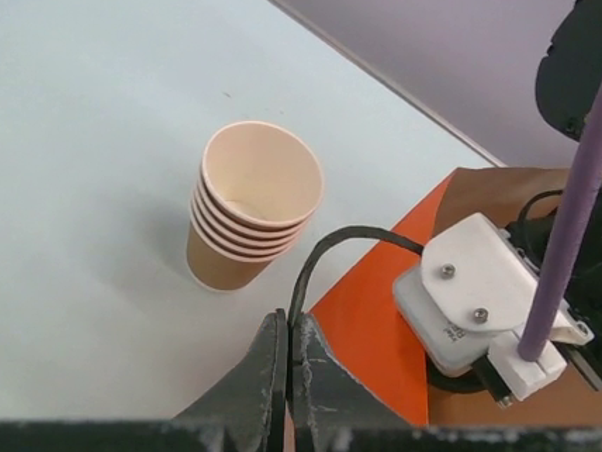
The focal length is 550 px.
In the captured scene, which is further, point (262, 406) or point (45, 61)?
point (45, 61)

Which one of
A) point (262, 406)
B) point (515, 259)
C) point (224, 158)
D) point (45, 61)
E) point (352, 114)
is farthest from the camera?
point (352, 114)

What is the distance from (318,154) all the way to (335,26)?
257 mm

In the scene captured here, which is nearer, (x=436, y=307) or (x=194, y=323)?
(x=436, y=307)

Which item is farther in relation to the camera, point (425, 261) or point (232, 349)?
point (232, 349)

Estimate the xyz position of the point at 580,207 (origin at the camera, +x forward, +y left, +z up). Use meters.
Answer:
(0.131, -0.066, 0.004)

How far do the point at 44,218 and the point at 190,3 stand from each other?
1.086ft

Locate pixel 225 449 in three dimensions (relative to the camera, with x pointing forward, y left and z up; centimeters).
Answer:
(3.8, 0.5, -1.6)

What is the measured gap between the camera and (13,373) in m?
0.388

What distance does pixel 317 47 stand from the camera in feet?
2.283

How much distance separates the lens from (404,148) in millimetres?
660

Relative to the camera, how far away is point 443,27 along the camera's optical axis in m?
0.701

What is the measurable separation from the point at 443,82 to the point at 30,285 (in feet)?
1.863

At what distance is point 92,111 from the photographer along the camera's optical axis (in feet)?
1.731

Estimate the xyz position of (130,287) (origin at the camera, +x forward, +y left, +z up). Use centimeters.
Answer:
(45.2, 14.2, -5.2)

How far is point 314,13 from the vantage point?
77.0cm

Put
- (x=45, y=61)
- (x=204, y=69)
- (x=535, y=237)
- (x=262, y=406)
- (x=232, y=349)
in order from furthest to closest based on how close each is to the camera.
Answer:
(x=204, y=69)
(x=45, y=61)
(x=232, y=349)
(x=535, y=237)
(x=262, y=406)

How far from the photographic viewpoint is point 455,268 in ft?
0.649

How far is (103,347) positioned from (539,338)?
0.350 meters

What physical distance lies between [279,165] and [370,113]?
27.3 cm

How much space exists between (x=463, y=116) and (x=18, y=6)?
1.809 ft

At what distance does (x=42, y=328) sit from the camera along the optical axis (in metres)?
0.411

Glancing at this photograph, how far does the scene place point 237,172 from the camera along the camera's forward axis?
1.453 ft
